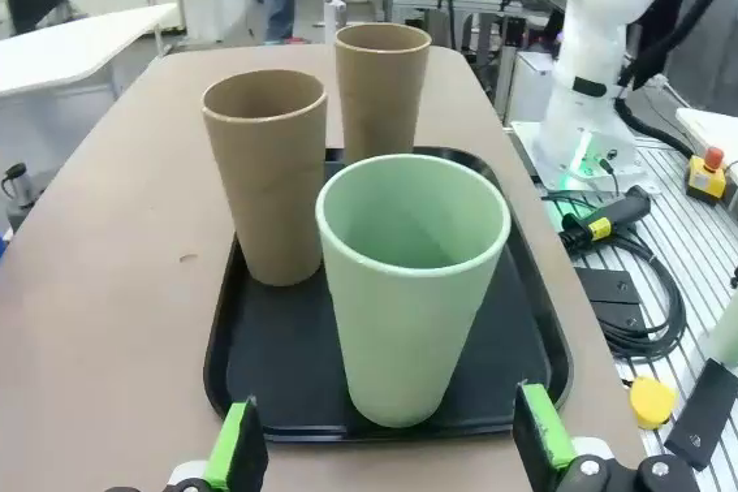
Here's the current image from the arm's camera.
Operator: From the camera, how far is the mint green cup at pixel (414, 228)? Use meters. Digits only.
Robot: 0.26
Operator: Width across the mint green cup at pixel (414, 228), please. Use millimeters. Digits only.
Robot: 74
